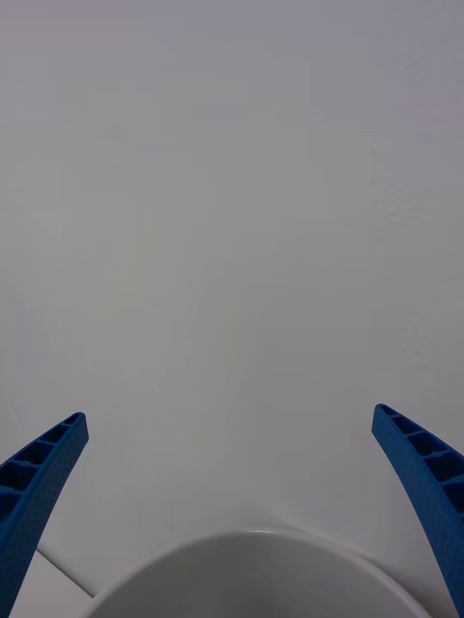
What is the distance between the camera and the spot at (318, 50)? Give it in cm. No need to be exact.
About 17 cm from the camera.

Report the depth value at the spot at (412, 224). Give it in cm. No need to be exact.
16 cm from the camera.

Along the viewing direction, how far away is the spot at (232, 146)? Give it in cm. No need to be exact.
I'd say 21 cm.

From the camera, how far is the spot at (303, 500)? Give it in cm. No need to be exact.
It's roughly 23 cm from the lens.

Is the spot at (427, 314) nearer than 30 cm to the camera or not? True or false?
True.

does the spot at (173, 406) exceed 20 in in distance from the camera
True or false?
False.

